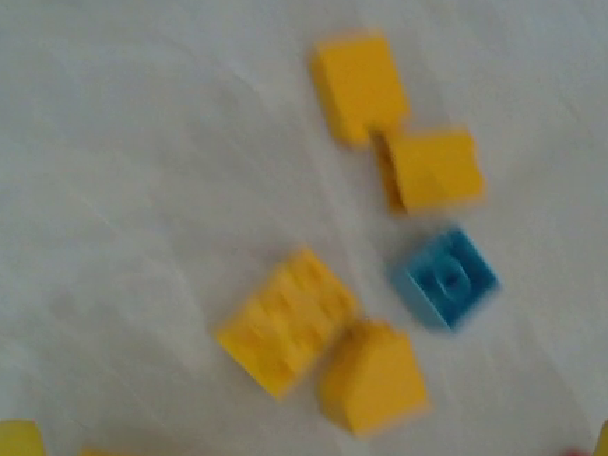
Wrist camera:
How far back is the spot at <390, 273> relative to the spot at <21, 290>, as seen by the camera? Answer in centimeters. Tell me briefly.

About 3.6 cm.

how far away is the spot at <379, 197> from the camera in this shot
Answer in centimeters. Answer in a sentence.

Its depth is about 23.8 cm.

Camera-to-spot at <132, 421> range? Answer in centimeters. Tell me briefly.

19.8 cm, roughly.

Measure how far the spot at <331, 302> and the spot at <139, 35> are from each other. Answer in centimeters. Tell me briefly.

Looks like 12.9 cm.

Guess how far the spot at <139, 35> is from the lens. Answer in centimeters. Answer in a sentence.

It's about 21.8 cm away.

From the camera, how far is the spot at <331, 302>? Answer in centimeters. Answer in a sentence.

Its depth is about 20.4 cm.

distance from camera to the spot at <130, 66>? Answer in centimeters. Answer in a sentence.

The depth is 21.5 cm.

